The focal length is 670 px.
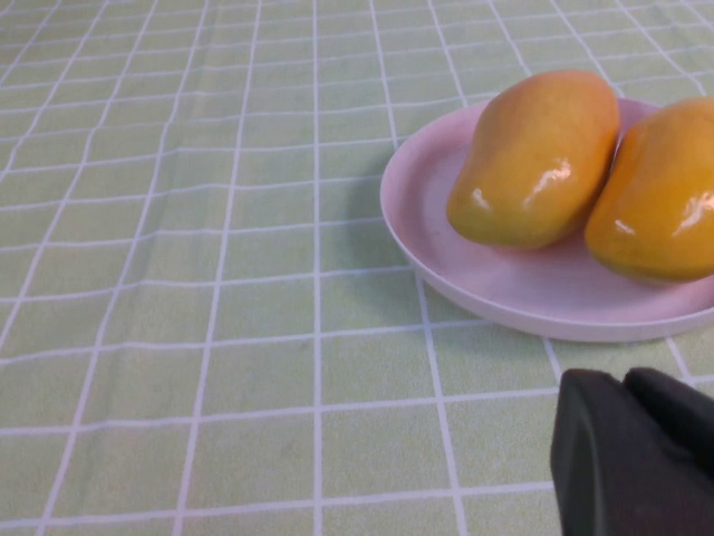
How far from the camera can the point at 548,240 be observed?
298 millimetres

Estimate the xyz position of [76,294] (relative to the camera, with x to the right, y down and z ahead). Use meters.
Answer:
(-0.131, 0.008, 0.323)

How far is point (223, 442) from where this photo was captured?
9.94 inches

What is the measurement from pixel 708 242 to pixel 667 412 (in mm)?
195

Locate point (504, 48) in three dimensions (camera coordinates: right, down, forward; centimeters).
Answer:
(10.9, -16.4, 48.6)

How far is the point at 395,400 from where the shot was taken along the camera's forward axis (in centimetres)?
26.0

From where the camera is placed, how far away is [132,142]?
0.43 metres

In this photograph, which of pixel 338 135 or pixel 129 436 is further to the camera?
pixel 338 135

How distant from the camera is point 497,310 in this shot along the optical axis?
0.27 m

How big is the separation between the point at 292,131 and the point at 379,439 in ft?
0.78

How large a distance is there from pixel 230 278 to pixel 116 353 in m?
0.06

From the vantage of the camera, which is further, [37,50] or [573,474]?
[37,50]

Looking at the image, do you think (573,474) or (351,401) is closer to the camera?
(573,474)

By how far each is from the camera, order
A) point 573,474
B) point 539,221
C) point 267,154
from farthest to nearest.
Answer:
point 267,154, point 539,221, point 573,474

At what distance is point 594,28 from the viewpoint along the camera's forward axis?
500mm

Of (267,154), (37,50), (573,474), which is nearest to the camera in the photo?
(573,474)

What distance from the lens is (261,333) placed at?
0.961 feet

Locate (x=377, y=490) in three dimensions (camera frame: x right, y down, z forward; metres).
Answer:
(0.009, 0.074, 0.232)

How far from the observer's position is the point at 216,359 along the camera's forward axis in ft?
0.93

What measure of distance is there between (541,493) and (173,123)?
330mm

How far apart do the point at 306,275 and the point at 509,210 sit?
0.324ft

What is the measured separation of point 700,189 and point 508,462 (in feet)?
0.42

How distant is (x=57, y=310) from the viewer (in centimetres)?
31.5
